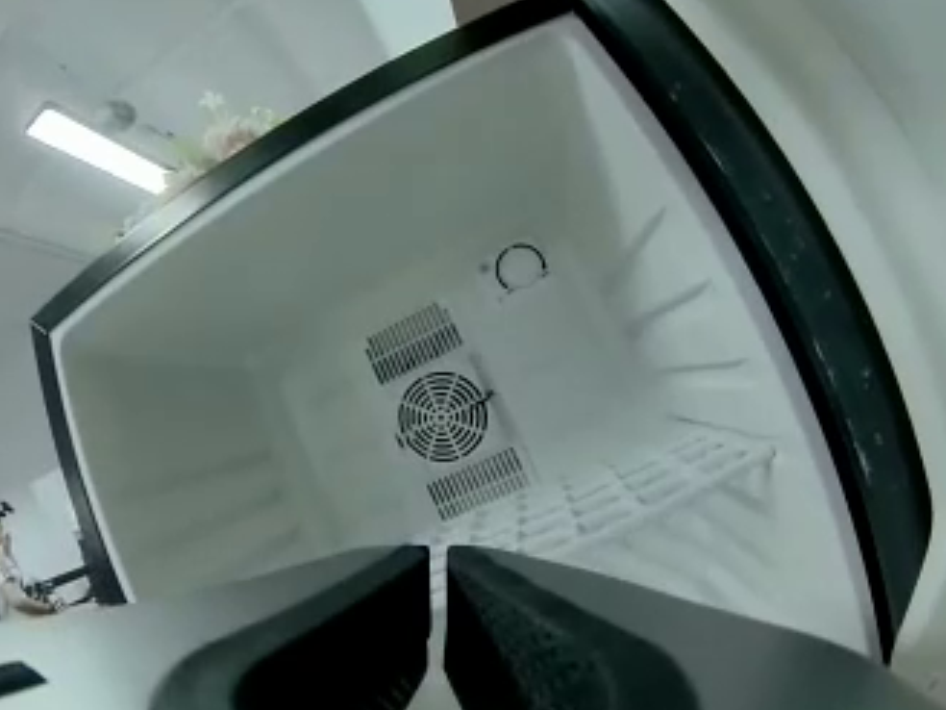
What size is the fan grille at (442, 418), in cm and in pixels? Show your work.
Actual span ≈ 8.1 cm
Edge pixels: (442, 370), (442, 460)
Apparent span = 460 - 370 = 90 px
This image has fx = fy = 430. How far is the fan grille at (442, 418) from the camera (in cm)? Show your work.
Depth = focal length × actual span / apparent span = 430 × 8.1 / 90 = 38.7 cm
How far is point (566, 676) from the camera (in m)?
0.062
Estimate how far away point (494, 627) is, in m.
0.081
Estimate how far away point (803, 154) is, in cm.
9.6
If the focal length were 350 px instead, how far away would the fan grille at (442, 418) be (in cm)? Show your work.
Depth = focal length × actual span / apparent span = 350 × 8.1 / 90 = 31.5 cm
